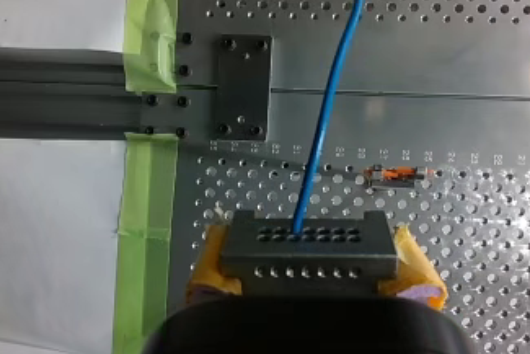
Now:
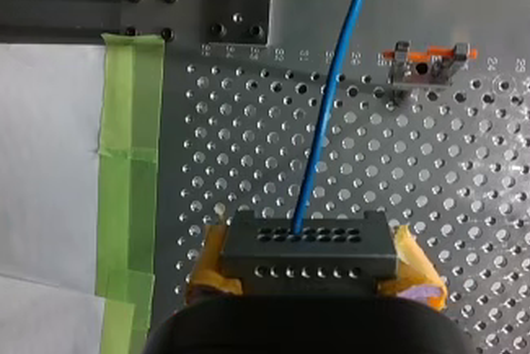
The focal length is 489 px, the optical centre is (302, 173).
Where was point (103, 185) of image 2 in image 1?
[121, 261]
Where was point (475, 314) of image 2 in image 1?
out of view
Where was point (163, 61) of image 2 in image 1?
[177, 154]
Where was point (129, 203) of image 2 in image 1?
[144, 277]
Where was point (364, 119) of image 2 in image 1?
[348, 202]
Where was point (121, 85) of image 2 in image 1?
[139, 174]
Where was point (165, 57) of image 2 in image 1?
[179, 151]
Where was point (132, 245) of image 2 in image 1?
[146, 315]
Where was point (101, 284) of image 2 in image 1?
[117, 351]
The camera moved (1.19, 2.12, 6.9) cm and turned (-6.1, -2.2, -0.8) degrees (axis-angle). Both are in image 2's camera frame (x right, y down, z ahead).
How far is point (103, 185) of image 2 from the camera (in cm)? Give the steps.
In image 1: (121, 261)
Lens distortion: small
Corrected for the turn = (121, 261) rotated by (6.1, 2.2, 0.8) degrees = (143, 205)
Disparity in x = 143 − 103 = 40 px
Pixels from centre = 143 − 302 = -159 px
Depth = (focal length × move right − pixels from centre × move ahead) ÷ disparity = (489 × 1.19 − (-159) × 6.9) ÷ 40 = (581.91 − (-1097.1)) ÷ 40 = 1679.01 ÷ 40 = 42.0 cm
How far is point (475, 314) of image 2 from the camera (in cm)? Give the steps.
In image 1: out of view, so can't triangulate
Depth by eye ≈ 37.7 cm
